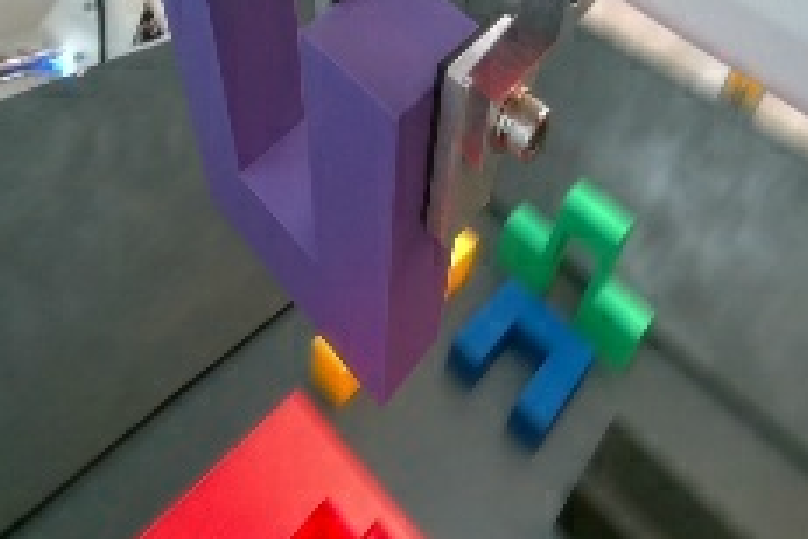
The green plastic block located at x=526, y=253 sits 58.8 cm from the camera.
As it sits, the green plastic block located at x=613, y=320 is 4.5 cm tall.
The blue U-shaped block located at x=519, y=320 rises 3.0 cm from the work surface.
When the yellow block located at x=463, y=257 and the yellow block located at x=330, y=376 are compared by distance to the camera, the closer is the yellow block located at x=330, y=376.
